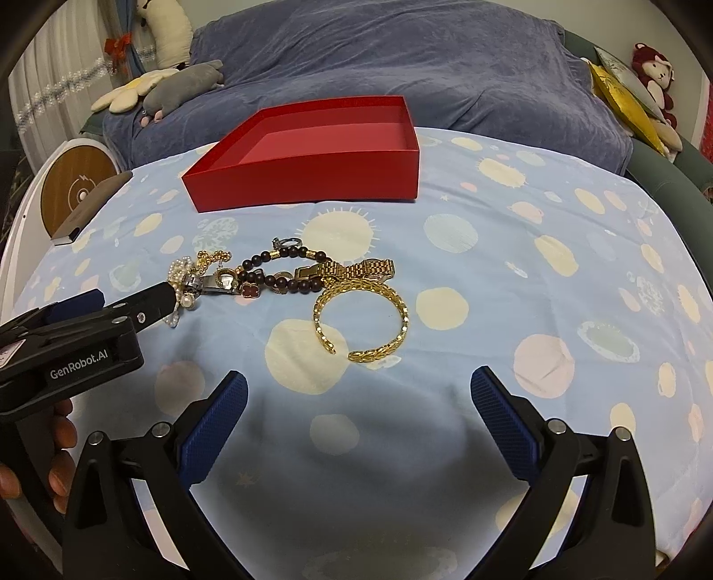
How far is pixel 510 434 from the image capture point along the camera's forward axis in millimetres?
71

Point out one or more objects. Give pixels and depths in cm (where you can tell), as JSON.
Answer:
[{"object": "gold cuff bangle", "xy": [361, 319]}, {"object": "pearl strand", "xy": [181, 279]}, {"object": "dark bead bracelet", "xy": [276, 268]}, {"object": "gold watch", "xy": [361, 270], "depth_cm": 19.1}, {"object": "empty red box", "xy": [308, 181], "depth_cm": 23.4}]

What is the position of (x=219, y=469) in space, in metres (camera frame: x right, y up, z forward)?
(-0.075, -0.097, 0.112)

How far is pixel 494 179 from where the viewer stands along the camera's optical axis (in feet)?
0.894

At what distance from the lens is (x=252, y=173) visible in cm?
22.7

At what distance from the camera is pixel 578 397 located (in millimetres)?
120

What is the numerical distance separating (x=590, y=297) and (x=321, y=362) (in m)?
0.215

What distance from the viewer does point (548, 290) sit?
6.77 inches

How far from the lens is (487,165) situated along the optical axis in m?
0.294

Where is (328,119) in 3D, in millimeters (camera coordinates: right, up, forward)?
(-47, 278, 384)

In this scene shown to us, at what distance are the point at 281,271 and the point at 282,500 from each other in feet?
0.492

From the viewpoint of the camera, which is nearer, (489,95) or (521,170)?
(521,170)

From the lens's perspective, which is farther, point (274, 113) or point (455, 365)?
point (274, 113)

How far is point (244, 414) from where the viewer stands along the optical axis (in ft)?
0.436

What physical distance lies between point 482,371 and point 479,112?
2.768 feet

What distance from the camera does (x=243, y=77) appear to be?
929 mm

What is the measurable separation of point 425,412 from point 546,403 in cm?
7.6

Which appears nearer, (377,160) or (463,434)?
(463,434)
